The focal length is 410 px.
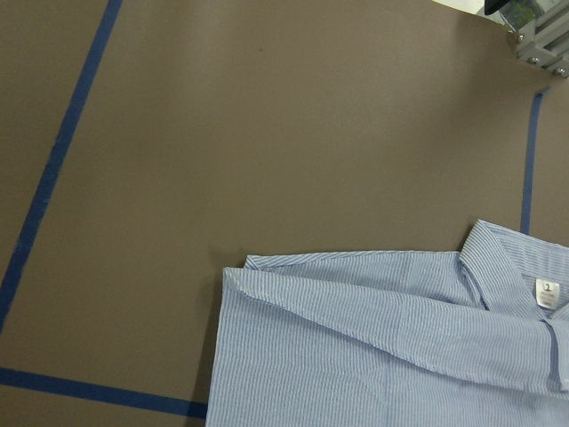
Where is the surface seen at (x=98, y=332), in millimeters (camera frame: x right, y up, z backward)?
(-126, -79, -279)

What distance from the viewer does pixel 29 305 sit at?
0.891 ft

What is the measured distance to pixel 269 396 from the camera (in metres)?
0.30

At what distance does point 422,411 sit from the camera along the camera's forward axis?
1.068 ft

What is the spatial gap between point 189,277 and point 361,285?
0.14 meters

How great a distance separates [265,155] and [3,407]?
9.67 inches

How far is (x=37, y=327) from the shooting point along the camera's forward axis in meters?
0.27

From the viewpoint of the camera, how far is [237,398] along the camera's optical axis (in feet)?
0.96

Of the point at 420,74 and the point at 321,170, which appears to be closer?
the point at 321,170

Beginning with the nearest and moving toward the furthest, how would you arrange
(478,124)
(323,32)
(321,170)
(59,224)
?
(59,224) < (321,170) < (323,32) < (478,124)

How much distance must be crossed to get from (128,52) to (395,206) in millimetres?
248

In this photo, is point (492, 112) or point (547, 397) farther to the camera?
point (492, 112)

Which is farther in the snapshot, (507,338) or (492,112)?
(492,112)

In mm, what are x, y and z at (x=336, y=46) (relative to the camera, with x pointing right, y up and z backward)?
(46, 150, -368)

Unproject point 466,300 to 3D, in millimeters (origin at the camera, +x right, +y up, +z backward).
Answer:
(155, -72, -353)

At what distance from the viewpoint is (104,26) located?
31.8 centimetres

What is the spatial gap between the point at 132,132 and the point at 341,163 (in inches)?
6.60

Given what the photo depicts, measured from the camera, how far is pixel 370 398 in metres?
0.32

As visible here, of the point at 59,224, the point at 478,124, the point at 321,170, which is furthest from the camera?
the point at 478,124

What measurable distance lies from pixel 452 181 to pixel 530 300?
0.13m

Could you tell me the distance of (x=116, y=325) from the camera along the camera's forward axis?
28.3cm

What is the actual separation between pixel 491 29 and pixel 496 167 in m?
0.15

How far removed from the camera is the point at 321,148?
0.35 meters
